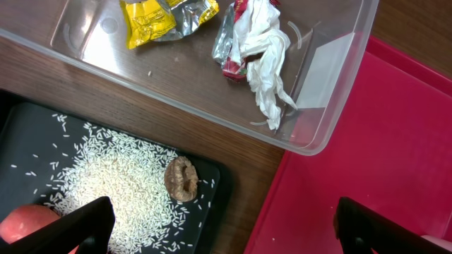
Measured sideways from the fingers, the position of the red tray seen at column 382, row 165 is 8.7 inches right.
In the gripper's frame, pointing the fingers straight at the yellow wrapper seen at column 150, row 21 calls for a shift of 3.3 inches left and 2.6 inches up.
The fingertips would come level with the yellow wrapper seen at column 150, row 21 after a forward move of 8.1 inches.
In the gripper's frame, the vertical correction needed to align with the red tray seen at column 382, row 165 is 4.6 inches down.
